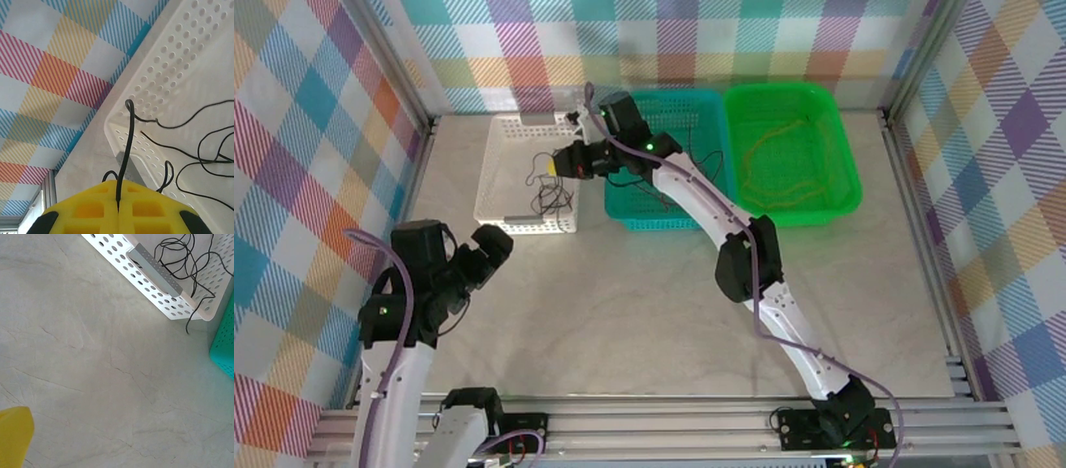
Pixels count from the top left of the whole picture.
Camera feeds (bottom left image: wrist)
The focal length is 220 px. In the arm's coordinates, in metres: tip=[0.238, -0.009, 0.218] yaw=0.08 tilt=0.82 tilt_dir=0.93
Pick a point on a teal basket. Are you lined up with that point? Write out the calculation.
Teal basket: at (233, 345)
Going straight down, the gripper lands at: (42, 384)
Error right in the image ≈ 0.274 m
Error up in the image ≈ 0.051 m
Image right, in the arm's axes = (cos(yaw), sin(yaw)) = (cos(0.08), sin(0.08)) = (0.997, 0.080)
Image up, in the arm's axes = (-sin(yaw), cos(yaw)) = (-0.080, 0.997)
Move = error right × image right + error up × image up = 0.274 × (0.997, 0.080) + 0.051 × (-0.080, 0.997) = (0.269, 0.073) m
Goal = tip + move = (0.238, -0.009) + (0.269, 0.073) = (0.507, 0.064) m
Length of the move = √(0.269² + 0.073²) = 0.279 m
Lined up (within 0.02 m)? 0.279 ≥ 0.02, so no
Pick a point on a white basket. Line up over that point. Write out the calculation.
White basket: at (127, 262)
Going straight down, the gripper lands at: (42, 384)
Error right in the image ≈ 0.087 m
Error up in the image ≈ 0.154 m
Image right, in the arm's axes = (cos(yaw), sin(yaw)) = (cos(0.08), sin(0.08)) = (0.997, 0.080)
Image up, in the arm's axes = (-sin(yaw), cos(yaw)) = (-0.080, 0.997)
Move = error right × image right + error up × image up = 0.087 × (0.997, 0.080) + 0.154 × (-0.080, 0.997) = (0.074, 0.160) m
Goal = tip + move = (0.238, -0.009) + (0.074, 0.160) = (0.312, 0.151) m
Length of the move = √(0.074² + 0.160²) = 0.176 m
Lined up before the move (within 0.02 m)? 0.176 ≥ 0.02, so no
